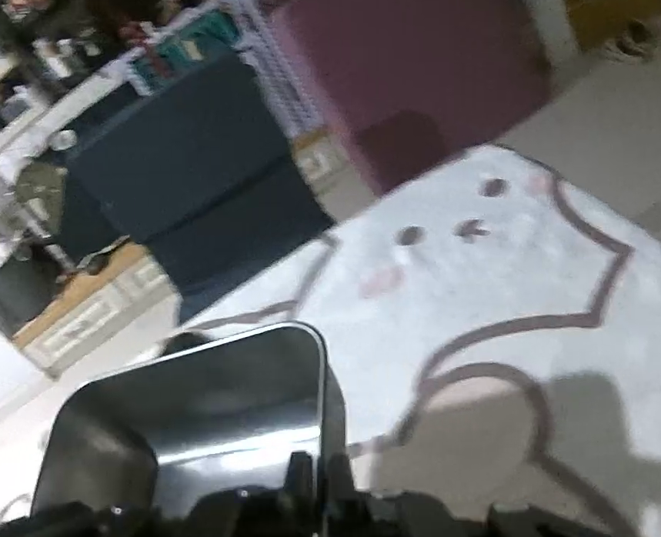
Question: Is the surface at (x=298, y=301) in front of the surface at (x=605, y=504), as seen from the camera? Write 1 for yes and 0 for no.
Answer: 0

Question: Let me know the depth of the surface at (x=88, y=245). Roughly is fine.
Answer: Approx. 2.1 m

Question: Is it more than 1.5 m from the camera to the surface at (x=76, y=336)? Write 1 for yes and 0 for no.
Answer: 1

